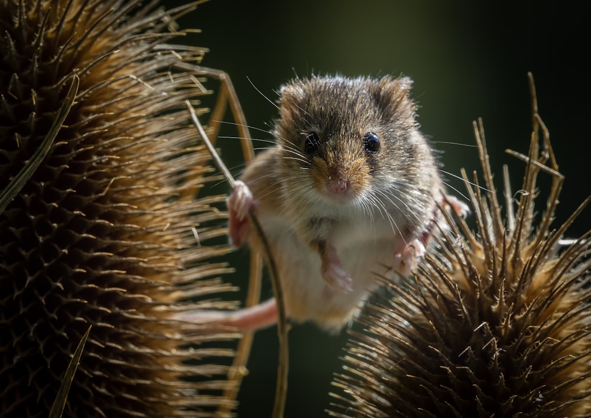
For this image, determine the depth of the harvest mouse.
A: 85 millimeters B: 300 millimeters C: 45 millimeters D: 159 millimeters
D
Find the distance between point (x=193, y=287) and the camera.
A: 505 millimeters B: 121 millimeters C: 314 millimeters D: 195 millimeters
D
How far do you reckon the harvest mouse near (x=338, y=196) is from point (x=124, y=165)?
A: 40 millimeters B: 9 millimeters C: 19 millimeters
A
What's the z-distance of point (x=372, y=313) from the camera?
A: 290 millimeters B: 164 millimeters
B
